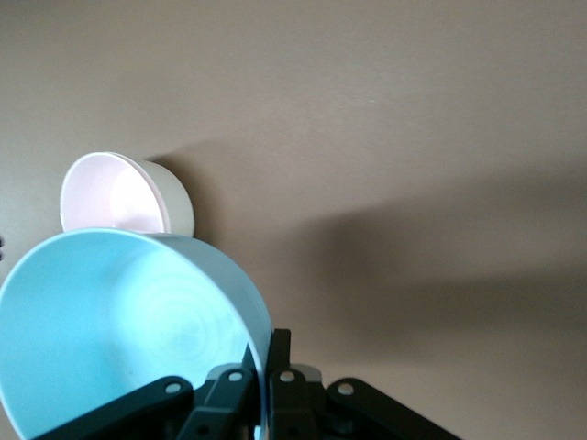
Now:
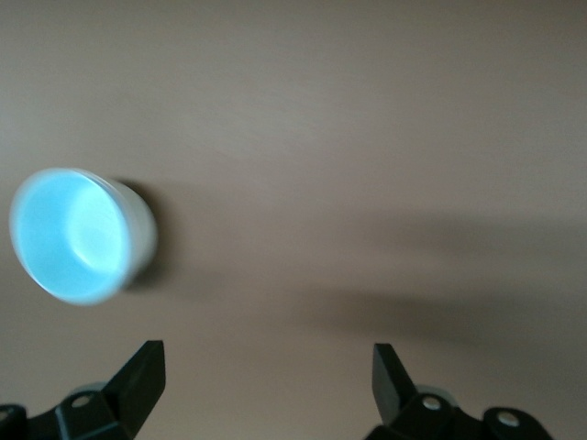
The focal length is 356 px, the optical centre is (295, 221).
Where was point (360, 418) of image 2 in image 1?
[492, 383]
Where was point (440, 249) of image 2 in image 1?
[556, 113]
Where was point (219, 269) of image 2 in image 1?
[267, 229]
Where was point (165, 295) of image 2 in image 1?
hidden
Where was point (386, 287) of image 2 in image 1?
[484, 192]
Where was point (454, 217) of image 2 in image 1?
[568, 57]
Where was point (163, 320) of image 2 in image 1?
hidden
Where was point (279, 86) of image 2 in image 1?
out of view
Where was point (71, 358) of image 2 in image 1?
hidden
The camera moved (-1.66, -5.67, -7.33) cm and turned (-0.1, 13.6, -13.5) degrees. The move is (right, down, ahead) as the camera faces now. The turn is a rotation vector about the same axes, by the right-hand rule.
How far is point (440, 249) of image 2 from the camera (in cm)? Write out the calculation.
Same point in image 1: (556, 113)
Lens distortion: small
Corrected for the turn = (556, 113) rotated by (0.1, -13.6, 13.5) degrees = (459, 173)
Disparity in y = 173 - 249 = -76 px
Pixels from centre = 173 - 221 = -48 px
Depth = (focal length * move down - pixels from centre * move ahead) / disparity = (356 * (-5.67) - (-48) * (-7.33)) / (-76) = (-2018.52 - 351.84) / (-76) = -2370.36 / (-76) = 31.2 cm
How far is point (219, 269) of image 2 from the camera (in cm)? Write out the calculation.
Same point in image 1: (267, 229)
Lens distortion: small
Corrected for the turn = (267, 229) rotated by (0.1, -13.6, 13.5) degrees = (178, 211)
Disparity in y = 211 - 269 = -58 px
Pixels from centre = 211 - 221 = -10 px
Depth = (focal length * move down - pixels from centre * move ahead) / disparity = (356 * (-5.67) - (-10) * (-7.33)) / (-58) = (-2018.52 - 73.3) / (-58) = -2091.82 / (-58) = 36.1 cm
